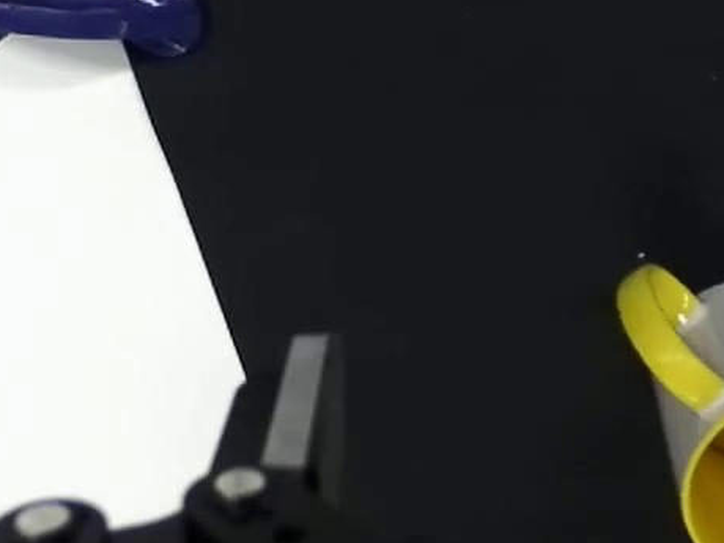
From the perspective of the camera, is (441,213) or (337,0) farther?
(441,213)

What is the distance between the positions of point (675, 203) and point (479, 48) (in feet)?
0.329

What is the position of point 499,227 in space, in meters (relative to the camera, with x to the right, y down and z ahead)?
(0.057, -0.018, 0.437)

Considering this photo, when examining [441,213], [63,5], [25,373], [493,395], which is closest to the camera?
[63,5]

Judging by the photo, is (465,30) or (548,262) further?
(548,262)

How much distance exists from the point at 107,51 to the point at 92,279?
10.1 centimetres

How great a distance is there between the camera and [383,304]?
0.458m

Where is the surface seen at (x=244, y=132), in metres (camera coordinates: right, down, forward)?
(-0.047, -0.056, 0.437)

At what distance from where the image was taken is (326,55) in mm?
419

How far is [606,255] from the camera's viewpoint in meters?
0.436

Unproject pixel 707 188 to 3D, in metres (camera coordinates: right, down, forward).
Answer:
(0.137, -0.033, 0.418)

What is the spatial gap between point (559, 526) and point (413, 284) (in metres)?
0.136

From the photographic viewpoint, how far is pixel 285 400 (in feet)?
0.455

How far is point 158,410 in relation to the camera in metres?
0.496

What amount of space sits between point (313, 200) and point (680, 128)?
0.490 feet

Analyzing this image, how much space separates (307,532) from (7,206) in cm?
39.1

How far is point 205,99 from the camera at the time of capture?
0.433 meters

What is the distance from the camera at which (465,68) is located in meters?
0.413

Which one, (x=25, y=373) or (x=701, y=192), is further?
(x=25, y=373)

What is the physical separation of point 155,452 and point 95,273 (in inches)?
3.60

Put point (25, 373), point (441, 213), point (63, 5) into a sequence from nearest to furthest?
point (63, 5) < point (441, 213) < point (25, 373)

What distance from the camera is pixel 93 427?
505mm

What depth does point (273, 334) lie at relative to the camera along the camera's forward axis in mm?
472
